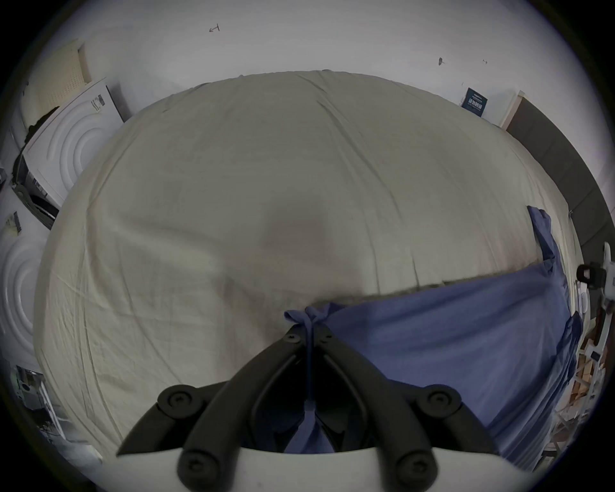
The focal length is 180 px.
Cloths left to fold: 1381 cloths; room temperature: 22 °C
Compute the depth of the surface at column 227, row 289 in camera coordinates.
Answer:
Depth: 125 millimeters.
Estimate depth: the point at column 448, row 332.
Answer:
About 124 millimeters from the camera.
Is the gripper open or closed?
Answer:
The gripper is closed on a piece of cloth.
I want to know how far the surface at column 367, row 272 is from the camera.
Answer:
The surface at column 367, row 272 sits about 131 millimeters away.
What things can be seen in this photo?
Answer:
A bed-like surface with a beige cover, a blue cloth, black gripper fingers, a grey headboard-like panel, white panels with round ridges and a pale wall are in view.
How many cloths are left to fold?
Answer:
There are 1381 cloths left to fold.
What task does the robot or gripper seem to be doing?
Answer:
Spreading or folding a blue cloth
